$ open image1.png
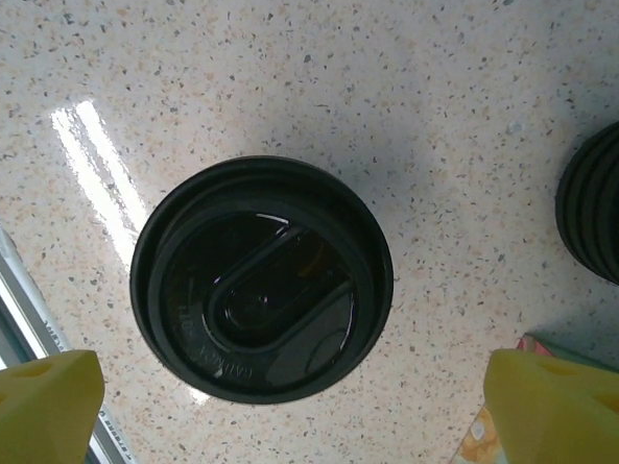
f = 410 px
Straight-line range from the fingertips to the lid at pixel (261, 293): 40mm.
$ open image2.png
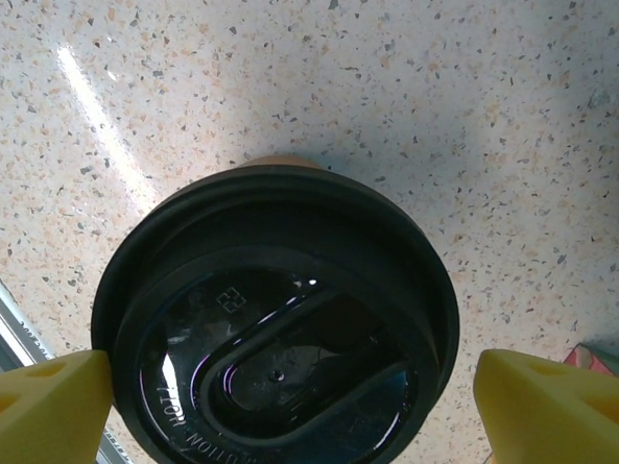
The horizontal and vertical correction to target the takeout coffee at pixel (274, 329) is 4mm left and 15mm up.
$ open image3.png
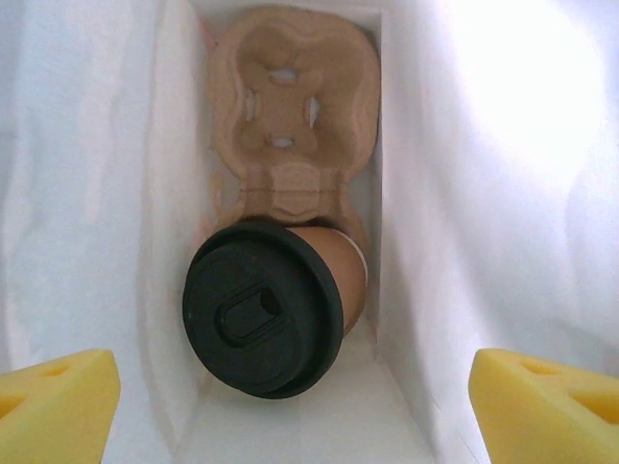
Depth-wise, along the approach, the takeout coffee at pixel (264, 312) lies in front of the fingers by 81mm.
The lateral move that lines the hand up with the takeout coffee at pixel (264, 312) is 12mm left.
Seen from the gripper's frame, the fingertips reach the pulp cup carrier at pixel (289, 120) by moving 0mm left, 9mm up and 209mm forward.
